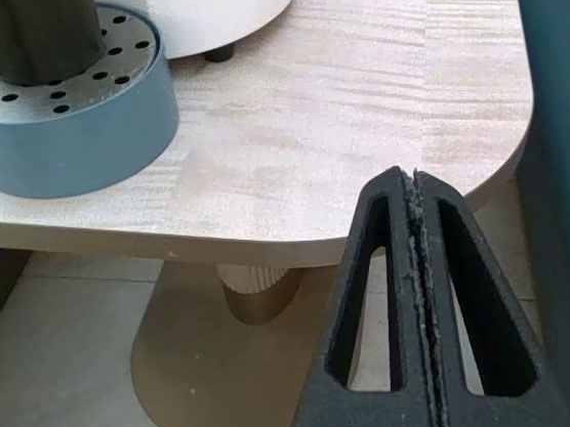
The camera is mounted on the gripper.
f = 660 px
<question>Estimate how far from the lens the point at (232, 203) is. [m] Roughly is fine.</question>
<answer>About 0.35 m</answer>
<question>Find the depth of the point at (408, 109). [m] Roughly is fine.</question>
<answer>About 0.39 m</answer>
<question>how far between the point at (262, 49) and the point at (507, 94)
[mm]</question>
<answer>About 166 mm</answer>
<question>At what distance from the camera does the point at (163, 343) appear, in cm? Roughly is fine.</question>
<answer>About 119 cm</answer>
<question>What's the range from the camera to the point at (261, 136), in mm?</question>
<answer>About 386 mm</answer>
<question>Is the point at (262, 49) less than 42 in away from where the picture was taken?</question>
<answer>Yes</answer>
